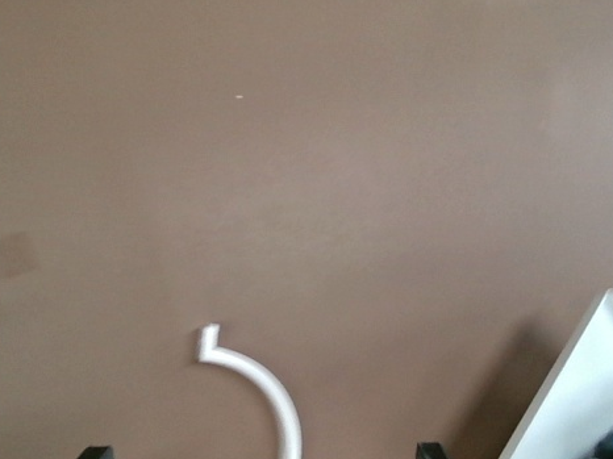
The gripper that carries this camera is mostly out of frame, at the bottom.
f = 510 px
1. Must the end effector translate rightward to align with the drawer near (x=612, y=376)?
yes
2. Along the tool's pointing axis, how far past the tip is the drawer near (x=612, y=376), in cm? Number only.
30.6
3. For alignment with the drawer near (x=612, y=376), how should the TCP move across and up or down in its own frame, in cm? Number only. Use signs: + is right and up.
[30.3, -7.1]
